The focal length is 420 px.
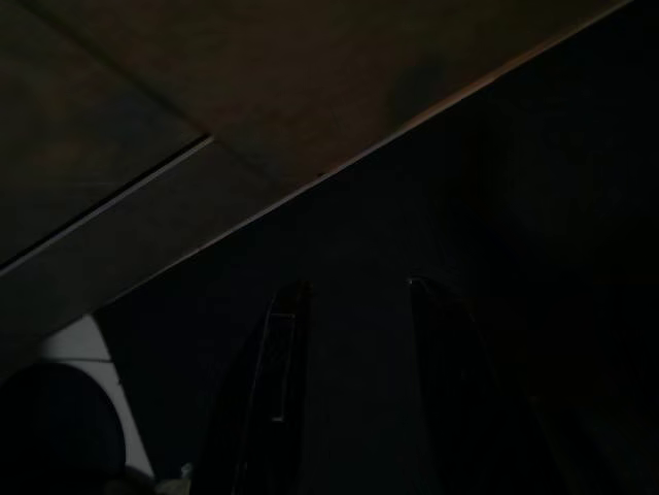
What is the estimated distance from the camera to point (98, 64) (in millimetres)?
263

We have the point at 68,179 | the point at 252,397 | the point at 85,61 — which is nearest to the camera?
the point at 252,397

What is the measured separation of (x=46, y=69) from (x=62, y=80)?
12 millimetres

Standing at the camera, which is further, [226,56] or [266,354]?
[226,56]

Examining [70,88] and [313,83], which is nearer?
[70,88]

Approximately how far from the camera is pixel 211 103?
0.358 m

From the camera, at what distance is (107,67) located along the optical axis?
269mm

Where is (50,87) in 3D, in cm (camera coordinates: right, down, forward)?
(-17.6, -9.8, 26.3)

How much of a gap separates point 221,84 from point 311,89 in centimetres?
10.4

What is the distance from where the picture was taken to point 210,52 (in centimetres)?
30.1

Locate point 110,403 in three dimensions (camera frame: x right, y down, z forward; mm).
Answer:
(-395, 286, 743)

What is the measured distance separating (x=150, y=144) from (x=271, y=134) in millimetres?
133

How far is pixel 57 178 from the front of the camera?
347 mm

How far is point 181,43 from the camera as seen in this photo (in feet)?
0.922

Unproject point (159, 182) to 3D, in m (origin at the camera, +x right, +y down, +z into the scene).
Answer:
(-0.178, -0.063, 0.431)

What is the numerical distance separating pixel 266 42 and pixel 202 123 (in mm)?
96

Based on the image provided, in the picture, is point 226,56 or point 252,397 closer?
point 252,397

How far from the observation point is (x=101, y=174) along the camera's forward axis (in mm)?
372

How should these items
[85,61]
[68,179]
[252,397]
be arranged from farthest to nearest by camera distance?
[68,179] > [85,61] > [252,397]

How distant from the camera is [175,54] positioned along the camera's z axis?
0.287 metres

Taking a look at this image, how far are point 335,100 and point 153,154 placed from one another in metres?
0.198

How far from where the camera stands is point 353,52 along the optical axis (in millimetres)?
394

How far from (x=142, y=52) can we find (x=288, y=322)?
0.263 metres
